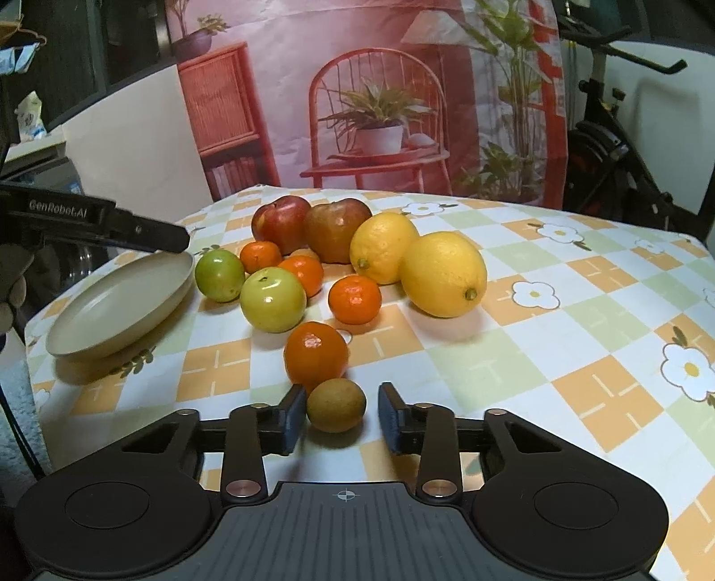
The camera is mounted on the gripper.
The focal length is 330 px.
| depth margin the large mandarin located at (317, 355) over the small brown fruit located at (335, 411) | 2.9 cm |
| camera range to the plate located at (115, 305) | 33.0 cm |
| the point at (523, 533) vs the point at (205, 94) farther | The point at (205, 94) |
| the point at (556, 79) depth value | 76.3 cm |
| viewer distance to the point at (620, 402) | 13.1 cm |
